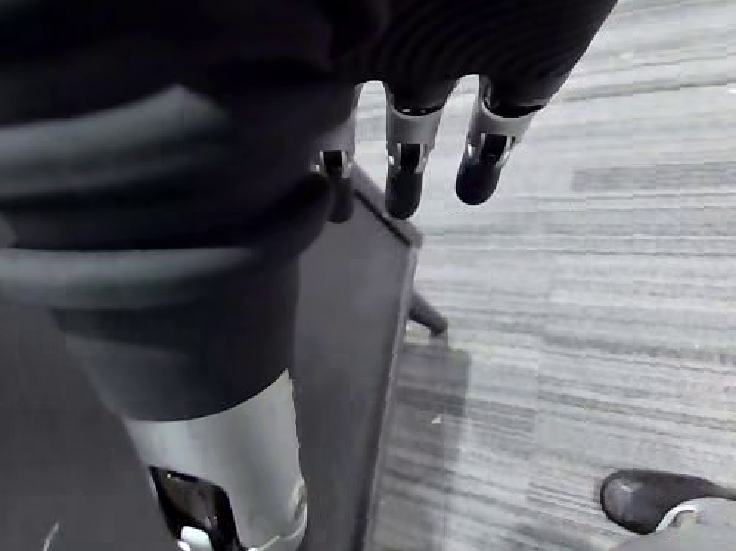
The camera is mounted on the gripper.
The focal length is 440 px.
**Question:** I'd like the distance from the camera to point (556, 336).
**Answer:** approximately 63.0 cm

**Question:** I'd like the distance from the camera to point (654, 516).
**Answer:** approximately 51.1 cm

**Question:** I'd like the distance from the camera to point (354, 296).
**Answer:** approximately 36.7 cm

**Question:** I'd like the distance from the camera to point (686, 267).
**Answer:** approximately 59.5 cm

**Question:** I'd like the distance from the camera to point (362, 482).
**Answer:** approximately 38.8 cm

**Question:** I'd like the distance from the camera to point (639, 370).
**Answer:** approximately 57.9 cm

**Question:** Quick check: how far is point (654, 516) from point (362, 482)?
**Answer:** approximately 36.0 cm

